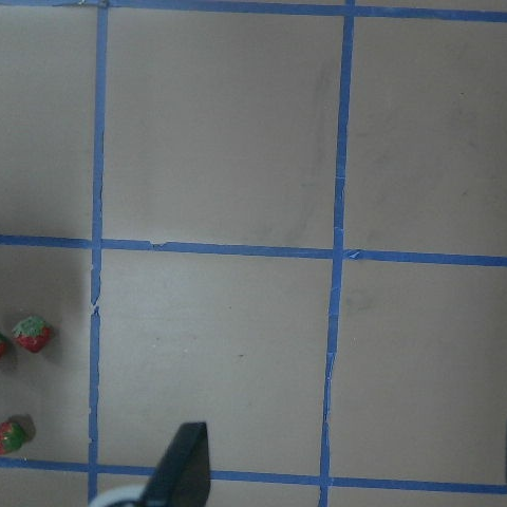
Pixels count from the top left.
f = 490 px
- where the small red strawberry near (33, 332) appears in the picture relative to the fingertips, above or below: above
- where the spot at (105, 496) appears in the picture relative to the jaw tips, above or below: below
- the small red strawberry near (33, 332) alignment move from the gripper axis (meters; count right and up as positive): [-0.296, -0.052]
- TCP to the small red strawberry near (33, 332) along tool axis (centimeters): 31.5
